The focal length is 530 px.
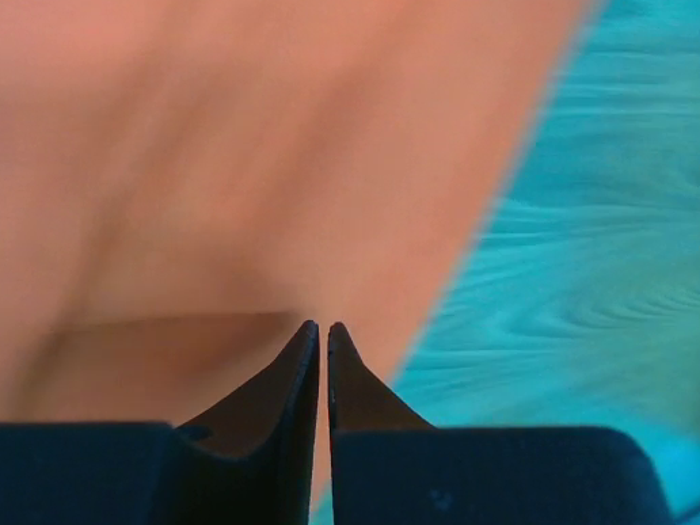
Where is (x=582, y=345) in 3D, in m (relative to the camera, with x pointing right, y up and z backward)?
(0.121, -0.043, -0.275)

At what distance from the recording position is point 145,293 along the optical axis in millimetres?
142

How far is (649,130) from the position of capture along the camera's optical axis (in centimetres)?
26.1

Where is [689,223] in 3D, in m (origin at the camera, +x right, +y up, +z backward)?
(0.195, 0.023, -0.305)

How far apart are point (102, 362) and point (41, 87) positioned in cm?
7.0

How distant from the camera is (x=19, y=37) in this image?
0.12m

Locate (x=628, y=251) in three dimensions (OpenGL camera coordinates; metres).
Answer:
(0.146, 0.006, -0.277)

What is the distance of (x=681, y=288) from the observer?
0.32 m

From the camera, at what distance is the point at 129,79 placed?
127 mm

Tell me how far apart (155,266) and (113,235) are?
0.044 feet

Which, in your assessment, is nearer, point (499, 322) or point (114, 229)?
point (114, 229)

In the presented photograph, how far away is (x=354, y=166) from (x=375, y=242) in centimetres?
2.7

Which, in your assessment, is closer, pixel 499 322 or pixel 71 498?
pixel 71 498

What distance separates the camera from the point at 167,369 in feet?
0.49

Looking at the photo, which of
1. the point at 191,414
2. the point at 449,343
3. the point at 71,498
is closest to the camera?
the point at 71,498

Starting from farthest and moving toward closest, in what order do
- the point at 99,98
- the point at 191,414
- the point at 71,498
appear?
the point at 191,414 > the point at 99,98 > the point at 71,498

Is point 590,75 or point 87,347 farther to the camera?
point 590,75

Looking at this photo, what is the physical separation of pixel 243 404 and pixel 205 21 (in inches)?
3.84

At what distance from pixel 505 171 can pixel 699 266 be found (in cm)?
19.3

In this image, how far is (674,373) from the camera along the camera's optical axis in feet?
1.12

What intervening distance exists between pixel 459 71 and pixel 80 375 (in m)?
0.15

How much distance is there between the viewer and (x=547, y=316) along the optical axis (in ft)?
0.83

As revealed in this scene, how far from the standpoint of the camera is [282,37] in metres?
0.14
